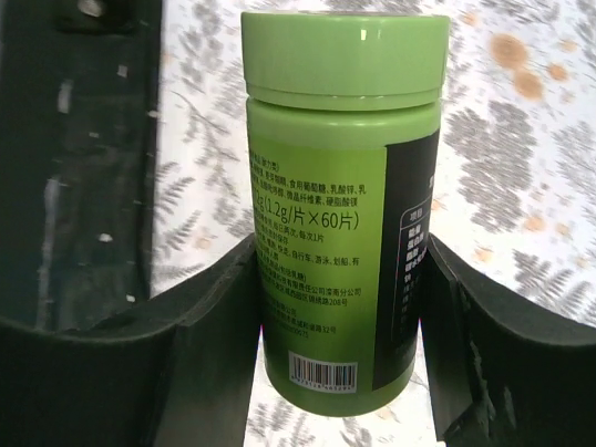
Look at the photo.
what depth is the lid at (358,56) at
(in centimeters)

About 8.4 centimeters.

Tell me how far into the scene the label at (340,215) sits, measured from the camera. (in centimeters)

About 9.8 centimeters.

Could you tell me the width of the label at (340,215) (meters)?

About 0.042 meters.

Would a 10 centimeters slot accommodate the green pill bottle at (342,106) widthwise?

Yes.

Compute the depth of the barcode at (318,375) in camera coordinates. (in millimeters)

About 117 millimeters.

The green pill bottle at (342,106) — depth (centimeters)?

About 8.8 centimeters.

